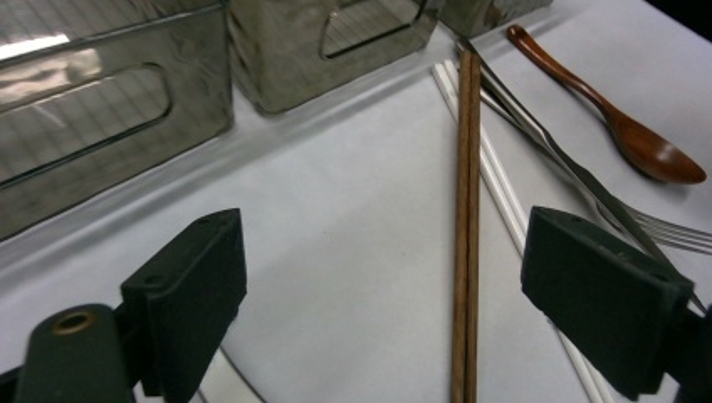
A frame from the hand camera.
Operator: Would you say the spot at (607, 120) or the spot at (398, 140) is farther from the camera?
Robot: the spot at (607, 120)
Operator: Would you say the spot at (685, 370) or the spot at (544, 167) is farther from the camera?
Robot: the spot at (544, 167)
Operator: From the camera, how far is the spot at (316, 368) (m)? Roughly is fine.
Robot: approximately 0.16 meters
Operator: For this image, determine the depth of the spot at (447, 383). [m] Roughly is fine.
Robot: approximately 0.16 meters
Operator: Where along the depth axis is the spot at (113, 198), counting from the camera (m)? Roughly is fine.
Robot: approximately 0.17 meters
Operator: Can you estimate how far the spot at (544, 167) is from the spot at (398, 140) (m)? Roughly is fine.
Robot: approximately 0.10 meters
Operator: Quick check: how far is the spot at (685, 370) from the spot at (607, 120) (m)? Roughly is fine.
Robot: approximately 0.27 meters
